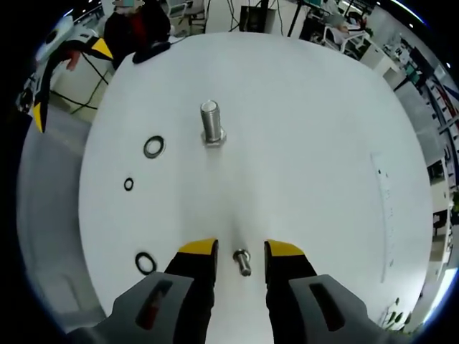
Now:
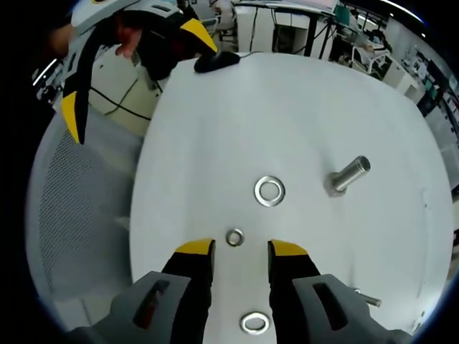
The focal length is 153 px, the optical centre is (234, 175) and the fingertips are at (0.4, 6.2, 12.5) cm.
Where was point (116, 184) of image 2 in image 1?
[71, 162]
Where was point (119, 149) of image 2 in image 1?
[74, 136]
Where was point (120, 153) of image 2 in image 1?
[75, 139]
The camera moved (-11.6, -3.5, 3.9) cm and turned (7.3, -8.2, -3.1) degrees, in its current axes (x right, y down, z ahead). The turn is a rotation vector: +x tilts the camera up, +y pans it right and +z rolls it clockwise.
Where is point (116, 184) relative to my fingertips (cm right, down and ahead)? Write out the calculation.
In image 1: (71, 162)
Lens distortion: too large to triangulate
Depth by eye ~ 17.1 cm
Right of the camera ~ -17.0 cm
Down from the camera ~ 1.3 cm
Offset = (right, down, depth) - fingertips = (-17.0, 1.3, 17.1) - (0.4, 6.2, 12.5) = (-17.4, -4.9, 4.6) cm
Between the fingers? no
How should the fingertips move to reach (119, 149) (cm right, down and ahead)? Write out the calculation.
In image 1: (74, 136)
Lens distortion: too large to triangulate
Depth by eye ~ 18.2 cm
Right of the camera ~ -17.7 cm
Down from the camera ~ -4.0 cm
Offset = (right, down, depth) - fingertips = (-17.7, -4.0, 18.2) - (0.4, 6.2, 12.5) = (-18.1, -10.2, 5.7) cm
Between the fingers? no
